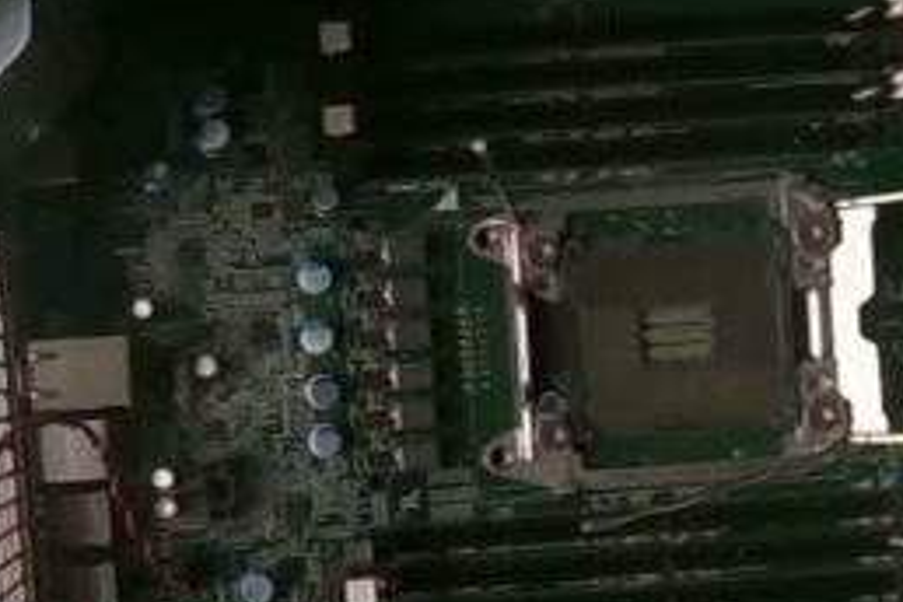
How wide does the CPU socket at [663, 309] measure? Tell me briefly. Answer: Around 3.3 inches, I'd say.
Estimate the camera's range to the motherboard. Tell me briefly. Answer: The depth is 13.9 inches.
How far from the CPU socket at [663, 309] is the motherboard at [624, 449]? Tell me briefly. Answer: Roughly 1.5 inches.
